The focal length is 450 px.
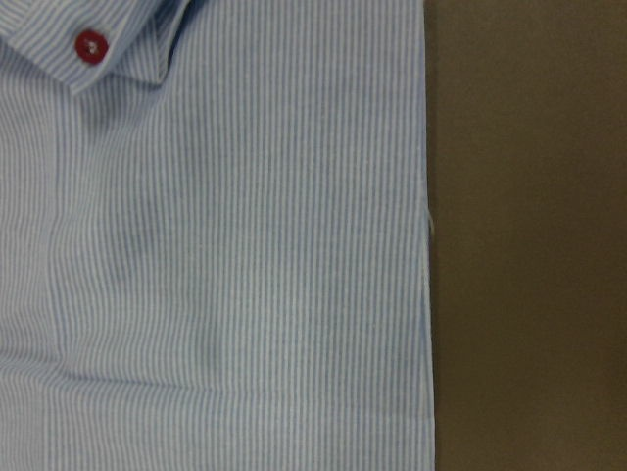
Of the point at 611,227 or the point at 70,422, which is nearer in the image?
the point at 611,227

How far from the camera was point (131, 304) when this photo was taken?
19.0 centimetres

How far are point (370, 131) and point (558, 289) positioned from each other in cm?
9.0

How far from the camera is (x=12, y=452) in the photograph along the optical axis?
0.20 m

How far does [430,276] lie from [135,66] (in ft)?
0.46

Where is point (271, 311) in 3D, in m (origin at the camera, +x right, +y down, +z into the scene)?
(-0.017, 0.031, 0.180)

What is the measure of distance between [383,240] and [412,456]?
8.4cm

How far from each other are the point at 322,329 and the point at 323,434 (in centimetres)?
4.2

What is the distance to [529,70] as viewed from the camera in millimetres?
165

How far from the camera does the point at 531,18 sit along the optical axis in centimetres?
16.4

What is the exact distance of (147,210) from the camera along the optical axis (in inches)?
7.21

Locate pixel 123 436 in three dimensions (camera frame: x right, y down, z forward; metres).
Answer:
(-0.079, 0.084, 0.188)

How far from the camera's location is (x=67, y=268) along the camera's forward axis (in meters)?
0.19

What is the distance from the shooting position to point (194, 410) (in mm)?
184

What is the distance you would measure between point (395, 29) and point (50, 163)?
0.496 feet

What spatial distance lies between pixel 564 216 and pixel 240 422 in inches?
5.79

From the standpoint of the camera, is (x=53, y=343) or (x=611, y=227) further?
(x=53, y=343)

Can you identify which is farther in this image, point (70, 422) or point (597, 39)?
point (70, 422)

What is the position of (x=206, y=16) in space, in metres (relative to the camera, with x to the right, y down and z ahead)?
(-0.042, -0.084, 0.175)

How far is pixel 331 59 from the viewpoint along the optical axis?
0.17 metres

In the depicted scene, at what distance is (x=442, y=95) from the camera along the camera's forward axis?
0.554ft
